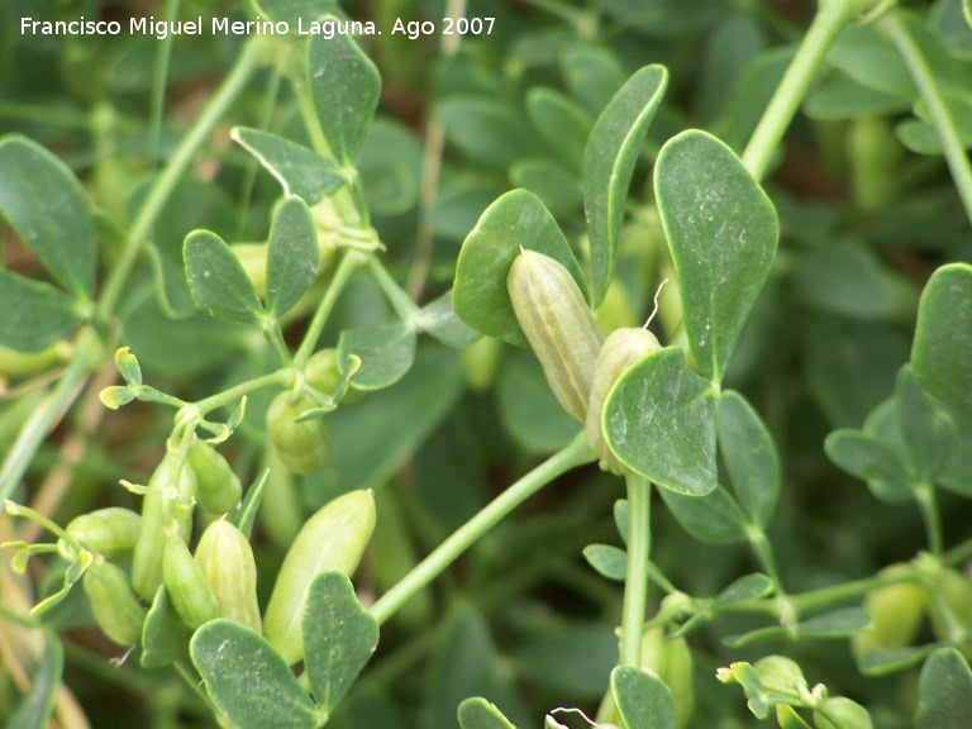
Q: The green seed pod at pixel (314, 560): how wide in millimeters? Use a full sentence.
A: Side to side, the width of the green seed pod at pixel (314, 560) is about 8 millimetres.
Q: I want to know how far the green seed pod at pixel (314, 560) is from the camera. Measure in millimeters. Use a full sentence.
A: The green seed pod at pixel (314, 560) appears at a camera distance of 204 millimetres.
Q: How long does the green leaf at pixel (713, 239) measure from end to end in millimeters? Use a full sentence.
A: The estimate for the length of the green leaf at pixel (713, 239) is 28 millimetres.
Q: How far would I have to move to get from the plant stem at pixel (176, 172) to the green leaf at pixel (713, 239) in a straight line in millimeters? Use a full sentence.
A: Measured in 3D, the distance from the plant stem at pixel (176, 172) to the green leaf at pixel (713, 239) is 100 millimetres.
